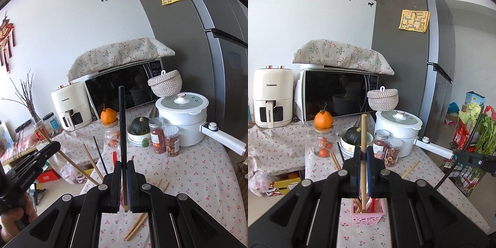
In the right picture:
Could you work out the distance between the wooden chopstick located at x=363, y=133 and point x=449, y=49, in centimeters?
That's roughly 117 cm.
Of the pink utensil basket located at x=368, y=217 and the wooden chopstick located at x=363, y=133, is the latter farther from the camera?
No
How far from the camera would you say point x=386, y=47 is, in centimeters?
That's 79 cm.
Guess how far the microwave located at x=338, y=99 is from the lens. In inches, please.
23 in.
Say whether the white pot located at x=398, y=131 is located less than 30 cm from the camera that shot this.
No
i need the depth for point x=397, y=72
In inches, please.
Somewhere near 31 in.
